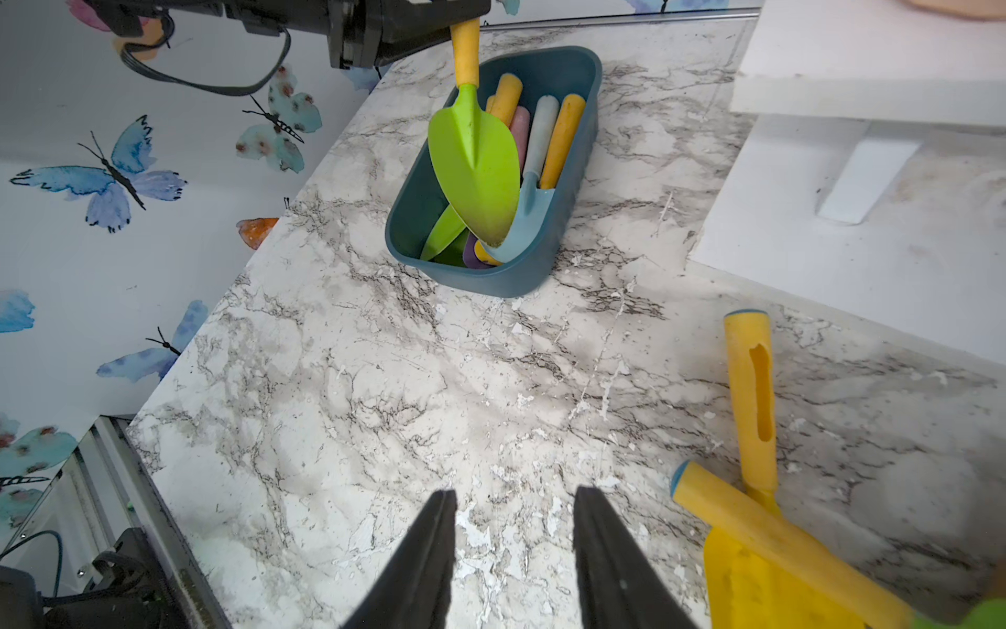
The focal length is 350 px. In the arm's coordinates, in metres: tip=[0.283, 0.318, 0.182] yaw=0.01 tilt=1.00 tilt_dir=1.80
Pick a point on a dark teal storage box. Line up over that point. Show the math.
Dark teal storage box: pixel (553, 71)
Where the gripper would land: (591, 517)
Offset right in the image: about 0.012 m (as if seen from straight overhead; perspective puts the point's pixel left of the landing spot)
Offset up in the image: about 0.376 m
Image right, in the arm's axes = (cos(yaw), sin(yaw)) = (cos(0.01), sin(0.01)) = (1.000, 0.010)
Image up, in the arm's axes = (-sin(yaw), cos(yaw)) = (-0.010, 1.000)
Move = offset right * image right + offset up * image up = 0.012 * (1.000, 0.010) + 0.376 * (-0.010, 1.000) = (0.008, 0.376) m
New position = tip + move = (0.283, 0.318) + (0.008, 0.376) = (0.291, 0.694) m
Distance to move = sqrt(0.008^2 + 0.376^2) = 0.376 m
Lined up before the move (within 0.02 m)? 0.376 >= 0.02, so no
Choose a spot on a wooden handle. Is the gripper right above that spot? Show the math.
Wooden handle: pixel (462, 31)
Where the gripper would land: (591, 517)
Offset right in the image: about -0.028 m
Offset up in the image: about 0.242 m
Image right, in the arm's axes = (cos(yaw), sin(yaw)) = (cos(0.01), sin(0.01)) = (1.000, 0.010)
Image up, in the arm's axes = (-sin(yaw), cos(yaw)) = (-0.010, 1.000)
Move = offset right * image right + offset up * image up = -0.028 * (1.000, 0.010) + 0.242 * (-0.010, 1.000) = (-0.030, 0.242) m
New position = tip + move = (0.283, 0.318) + (-0.030, 0.242) = (0.253, 0.560) m
Distance to move = sqrt((-0.030)^2 + 0.242^2) = 0.244 m
Lined up (within 0.02 m)? 0.244 >= 0.02, so no
